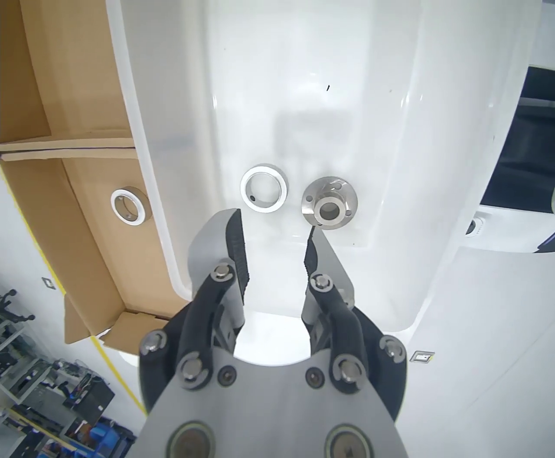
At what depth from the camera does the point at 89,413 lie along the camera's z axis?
239.8 cm

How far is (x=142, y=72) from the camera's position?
0.380ft

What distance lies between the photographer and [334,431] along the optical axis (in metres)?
0.048

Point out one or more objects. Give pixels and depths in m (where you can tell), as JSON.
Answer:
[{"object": "brown cardboard box", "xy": [86, 242], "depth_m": 0.309}, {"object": "shiny silver metal ring", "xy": [264, 187]}, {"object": "white table", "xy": [304, 86], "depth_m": 0.175}]

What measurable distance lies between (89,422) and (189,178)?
4.119m

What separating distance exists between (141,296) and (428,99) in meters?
0.468

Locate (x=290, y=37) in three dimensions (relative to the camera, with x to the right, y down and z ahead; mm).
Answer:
(16, -158, 160)

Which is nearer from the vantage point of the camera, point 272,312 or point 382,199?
point 272,312

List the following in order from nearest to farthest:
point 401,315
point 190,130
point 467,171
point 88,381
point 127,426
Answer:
point 467,171, point 401,315, point 190,130, point 88,381, point 127,426

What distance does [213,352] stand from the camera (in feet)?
0.209

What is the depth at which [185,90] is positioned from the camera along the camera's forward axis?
17.4cm

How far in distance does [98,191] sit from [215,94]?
212 mm

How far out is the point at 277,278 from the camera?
9.04 inches

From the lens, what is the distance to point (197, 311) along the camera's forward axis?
0.074m

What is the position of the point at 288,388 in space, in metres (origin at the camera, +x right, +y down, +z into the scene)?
(0.005, 0.043, 0.055)

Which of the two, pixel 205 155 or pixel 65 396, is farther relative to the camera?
pixel 65 396

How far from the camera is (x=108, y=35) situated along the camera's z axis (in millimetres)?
180

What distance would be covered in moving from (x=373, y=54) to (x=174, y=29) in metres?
0.156
